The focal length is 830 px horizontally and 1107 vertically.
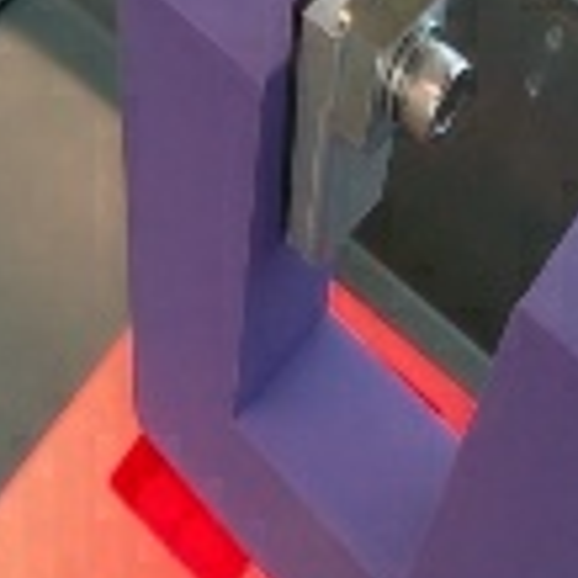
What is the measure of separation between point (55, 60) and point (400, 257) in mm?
240

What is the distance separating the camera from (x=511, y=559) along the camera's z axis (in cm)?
13.0

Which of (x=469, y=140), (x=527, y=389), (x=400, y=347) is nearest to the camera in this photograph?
(x=527, y=389)

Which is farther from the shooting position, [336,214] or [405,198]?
[405,198]

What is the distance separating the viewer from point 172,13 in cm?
12.7

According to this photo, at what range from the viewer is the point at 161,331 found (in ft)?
0.573

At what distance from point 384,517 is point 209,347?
0.043 meters

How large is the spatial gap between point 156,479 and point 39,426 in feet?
0.226

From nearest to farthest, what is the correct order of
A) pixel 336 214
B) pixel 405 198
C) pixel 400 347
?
pixel 336 214
pixel 400 347
pixel 405 198

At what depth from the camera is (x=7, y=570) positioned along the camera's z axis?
1.102ft

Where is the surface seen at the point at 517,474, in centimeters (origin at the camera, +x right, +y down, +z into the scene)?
(3.2, 2.0, 12.1)

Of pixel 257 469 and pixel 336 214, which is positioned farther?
pixel 257 469

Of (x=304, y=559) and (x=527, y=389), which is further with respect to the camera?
(x=304, y=559)

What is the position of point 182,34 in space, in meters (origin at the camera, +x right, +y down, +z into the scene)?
(-0.016, -0.029, 0.127)

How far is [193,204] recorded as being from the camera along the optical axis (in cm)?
14.5

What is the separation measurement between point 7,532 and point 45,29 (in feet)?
0.949

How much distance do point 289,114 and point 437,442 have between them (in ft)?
0.229

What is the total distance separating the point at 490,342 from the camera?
46.6 centimetres

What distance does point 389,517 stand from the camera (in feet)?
0.544

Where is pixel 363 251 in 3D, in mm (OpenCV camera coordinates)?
(42, -16, 489)

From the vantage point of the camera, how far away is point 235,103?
12.5 centimetres

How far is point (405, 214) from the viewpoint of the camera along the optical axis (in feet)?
1.533

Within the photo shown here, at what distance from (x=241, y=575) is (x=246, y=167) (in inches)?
11.19
